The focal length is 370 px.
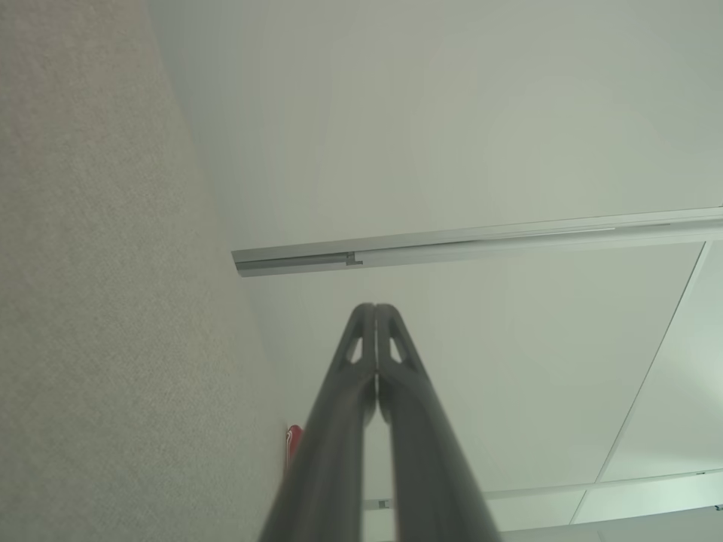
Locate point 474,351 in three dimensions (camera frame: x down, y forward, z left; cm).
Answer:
(20.2, 89.8, -28.5)

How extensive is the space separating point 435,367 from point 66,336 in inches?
32.88

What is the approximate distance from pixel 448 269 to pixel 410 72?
0.38 meters

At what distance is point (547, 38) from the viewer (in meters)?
0.55

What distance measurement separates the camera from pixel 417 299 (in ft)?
2.69

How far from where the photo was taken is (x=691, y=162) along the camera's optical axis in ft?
2.12

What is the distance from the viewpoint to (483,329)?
2.830 ft

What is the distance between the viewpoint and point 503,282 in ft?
2.61

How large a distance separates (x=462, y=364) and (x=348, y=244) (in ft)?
1.46

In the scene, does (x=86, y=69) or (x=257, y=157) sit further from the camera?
(x=257, y=157)

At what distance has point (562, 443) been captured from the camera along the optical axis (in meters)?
1.10

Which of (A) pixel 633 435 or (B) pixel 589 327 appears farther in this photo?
(A) pixel 633 435

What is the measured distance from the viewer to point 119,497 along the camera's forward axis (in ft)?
0.66

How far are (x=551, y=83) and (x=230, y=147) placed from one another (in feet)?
1.76

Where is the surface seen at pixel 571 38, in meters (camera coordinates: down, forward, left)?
(-0.359, 0.549, -0.323)

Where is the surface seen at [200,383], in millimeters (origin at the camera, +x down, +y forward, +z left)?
(94, 308, 132)

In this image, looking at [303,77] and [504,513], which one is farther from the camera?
[504,513]

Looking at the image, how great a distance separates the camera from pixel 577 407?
1.01 m

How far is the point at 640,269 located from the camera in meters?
0.77

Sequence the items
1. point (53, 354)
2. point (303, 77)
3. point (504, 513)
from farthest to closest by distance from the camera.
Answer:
point (504, 513)
point (303, 77)
point (53, 354)

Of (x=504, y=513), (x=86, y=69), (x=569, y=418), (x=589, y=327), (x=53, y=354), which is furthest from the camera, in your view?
(x=504, y=513)

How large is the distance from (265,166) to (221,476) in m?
0.49

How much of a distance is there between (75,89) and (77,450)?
0.641ft
